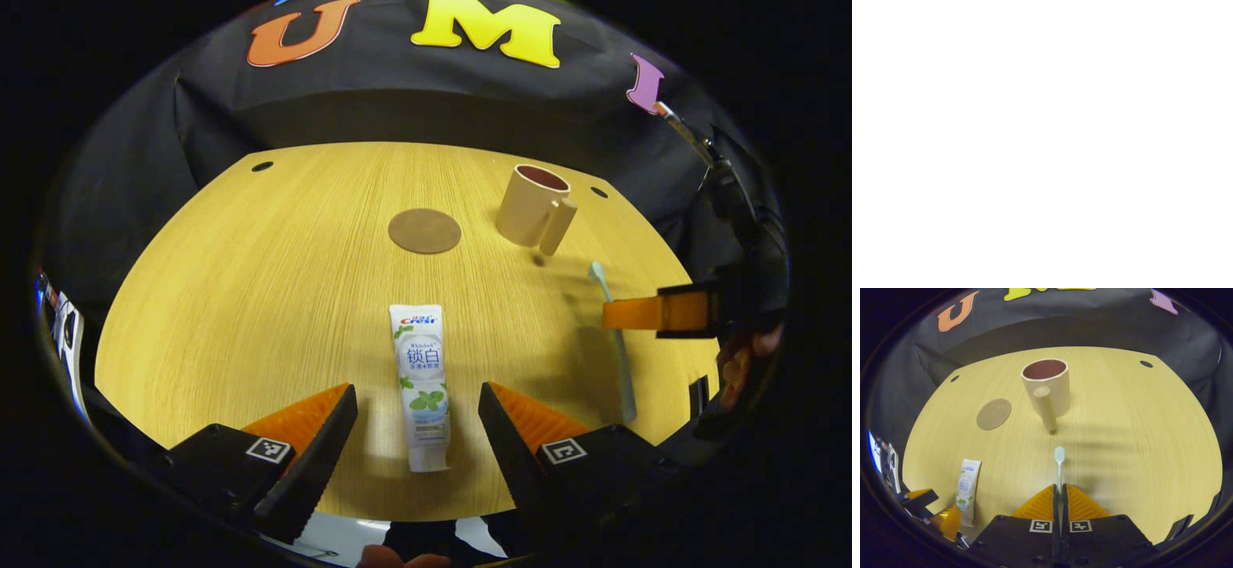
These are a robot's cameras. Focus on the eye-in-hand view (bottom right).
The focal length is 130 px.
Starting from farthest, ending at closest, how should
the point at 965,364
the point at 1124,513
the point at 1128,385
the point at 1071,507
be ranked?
1. the point at 965,364
2. the point at 1128,385
3. the point at 1124,513
4. the point at 1071,507

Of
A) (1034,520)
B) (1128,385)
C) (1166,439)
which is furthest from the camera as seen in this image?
(1128,385)

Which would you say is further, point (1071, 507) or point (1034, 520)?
point (1071, 507)

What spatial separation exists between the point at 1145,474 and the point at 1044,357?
487 millimetres

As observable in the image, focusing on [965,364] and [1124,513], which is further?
[965,364]

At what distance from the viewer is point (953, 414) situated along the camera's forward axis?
324 millimetres

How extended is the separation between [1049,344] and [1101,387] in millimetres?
361

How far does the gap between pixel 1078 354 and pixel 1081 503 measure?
1.599 ft

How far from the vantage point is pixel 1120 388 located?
0.270 m

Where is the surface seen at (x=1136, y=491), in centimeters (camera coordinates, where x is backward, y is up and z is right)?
(-14.5, -11.3, 13.7)

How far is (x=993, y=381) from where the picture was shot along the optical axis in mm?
374

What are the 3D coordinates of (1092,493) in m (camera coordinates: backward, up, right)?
(-0.162, -0.110, 0.065)

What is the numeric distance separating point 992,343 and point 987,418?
45.8 cm

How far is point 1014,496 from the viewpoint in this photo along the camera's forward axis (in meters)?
0.179

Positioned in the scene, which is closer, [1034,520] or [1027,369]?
[1034,520]

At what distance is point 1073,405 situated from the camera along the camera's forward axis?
0.261m

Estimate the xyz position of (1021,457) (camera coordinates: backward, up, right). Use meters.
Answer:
(-0.216, -0.057, -0.043)

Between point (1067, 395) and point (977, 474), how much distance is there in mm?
231

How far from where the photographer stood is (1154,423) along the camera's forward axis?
0.202 meters

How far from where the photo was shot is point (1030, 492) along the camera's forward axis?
18.0 centimetres

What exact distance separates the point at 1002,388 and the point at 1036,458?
0.801 feet

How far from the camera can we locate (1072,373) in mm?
331

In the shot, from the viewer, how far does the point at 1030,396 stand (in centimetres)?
22.4
